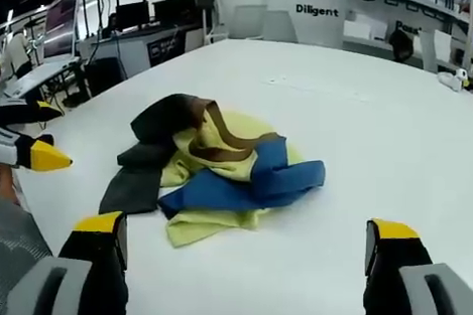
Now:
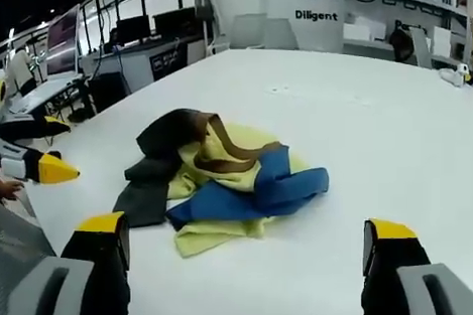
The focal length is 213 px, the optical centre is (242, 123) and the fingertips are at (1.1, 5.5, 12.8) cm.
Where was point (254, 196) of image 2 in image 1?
[251, 186]
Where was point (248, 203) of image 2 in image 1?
[244, 193]
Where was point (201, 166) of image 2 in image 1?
[196, 153]
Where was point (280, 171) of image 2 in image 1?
[277, 162]
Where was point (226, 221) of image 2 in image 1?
[219, 211]
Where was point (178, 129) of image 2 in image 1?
[174, 114]
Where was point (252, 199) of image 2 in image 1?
[248, 189]
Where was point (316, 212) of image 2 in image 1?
[310, 206]
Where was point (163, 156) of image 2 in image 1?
[158, 141]
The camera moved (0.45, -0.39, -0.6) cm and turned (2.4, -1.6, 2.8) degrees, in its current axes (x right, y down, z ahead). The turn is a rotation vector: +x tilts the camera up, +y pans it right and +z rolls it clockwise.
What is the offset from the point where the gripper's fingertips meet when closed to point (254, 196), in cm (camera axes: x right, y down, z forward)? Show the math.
In image 1: (251, 186)
Lens distortion: small
Corrected for the turn = (251, 186) rotated by (-2.4, 1.6, -2.8) degrees = (260, 195)
Shift in x = 260 - 254 = 6 px, too small to triangulate
Depth ≈ 21.4 cm
Right of the camera ≈ 1.3 cm
Down from the camera ≈ 7.7 cm
From the fingertips = (right, down, depth) - fingertips = (1.3, 7.7, 21.4) - (1.1, 5.5, 12.8) = (0.2, 2.2, 8.6) cm
Would the fingertips close on that exact spot? no
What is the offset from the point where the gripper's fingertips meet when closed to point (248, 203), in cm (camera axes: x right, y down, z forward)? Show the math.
In image 1: (244, 193)
Lens distortion: small
Corrected for the turn = (244, 193) rotated by (-2.4, 1.6, -2.8) degrees = (254, 203)
Shift in x = 254 - 248 = 6 px, too small to triangulate
Depth ≈ 21.8 cm
Right of the camera ≈ 0.7 cm
Down from the camera ≈ 8.7 cm
From the fingertips = (right, down, depth) - fingertips = (0.7, 8.7, 21.8) - (1.1, 5.5, 12.8) = (-0.4, 3.2, 9.0) cm
Would the fingertips close on that exact spot? no
